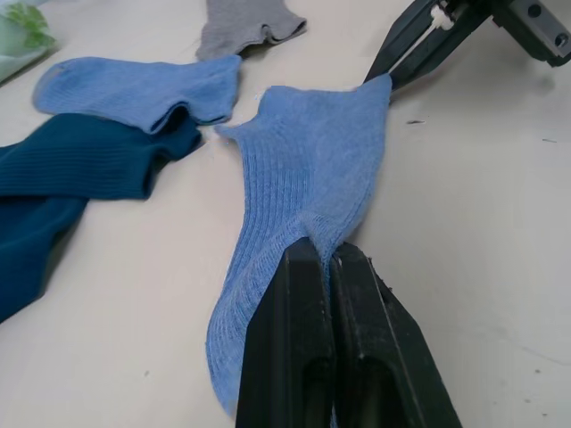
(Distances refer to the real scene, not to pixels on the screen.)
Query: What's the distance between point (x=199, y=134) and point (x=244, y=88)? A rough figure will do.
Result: 0.06 m
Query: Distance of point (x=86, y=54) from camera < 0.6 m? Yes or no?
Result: yes
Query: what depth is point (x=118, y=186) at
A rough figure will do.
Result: 0.21 m
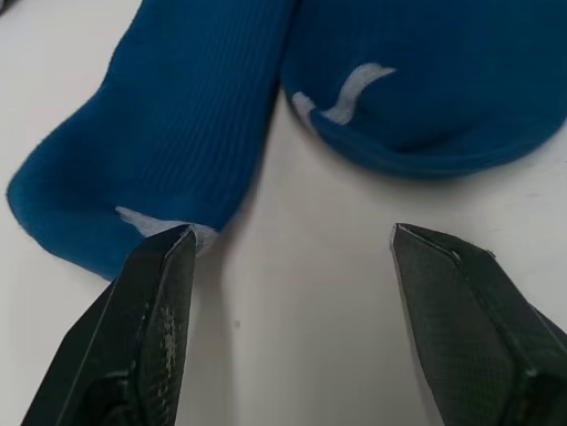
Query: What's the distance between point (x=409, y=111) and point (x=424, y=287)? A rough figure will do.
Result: 0.05 m
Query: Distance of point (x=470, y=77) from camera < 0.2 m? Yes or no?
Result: yes
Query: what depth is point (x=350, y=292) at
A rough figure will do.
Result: 0.11 m
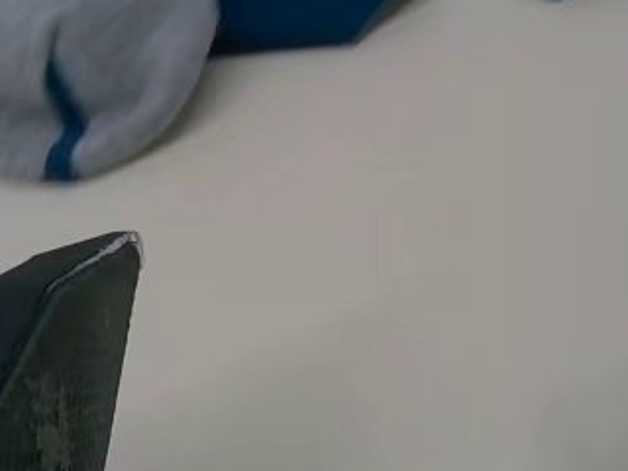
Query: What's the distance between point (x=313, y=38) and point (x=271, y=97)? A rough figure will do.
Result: 0.03 m
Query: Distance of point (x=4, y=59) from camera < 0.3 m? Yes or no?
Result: yes
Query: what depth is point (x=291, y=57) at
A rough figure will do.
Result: 0.23 m
